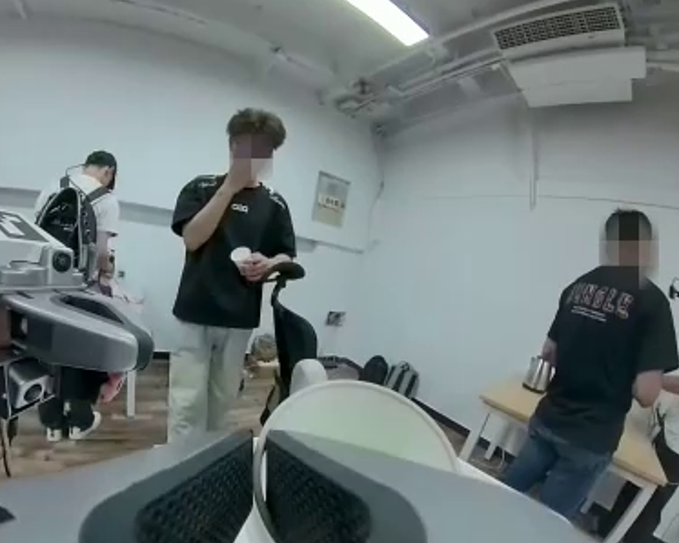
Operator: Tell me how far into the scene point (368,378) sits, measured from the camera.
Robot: 2.91 metres
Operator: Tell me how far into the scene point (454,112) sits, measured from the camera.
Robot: 2.82 metres
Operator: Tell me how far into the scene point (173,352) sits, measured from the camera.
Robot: 0.97 metres
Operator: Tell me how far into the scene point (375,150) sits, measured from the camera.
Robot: 3.50 metres
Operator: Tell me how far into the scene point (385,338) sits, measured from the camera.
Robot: 3.22 metres
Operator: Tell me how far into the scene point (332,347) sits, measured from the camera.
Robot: 3.57 metres
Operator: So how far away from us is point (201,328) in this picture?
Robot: 1.00 metres
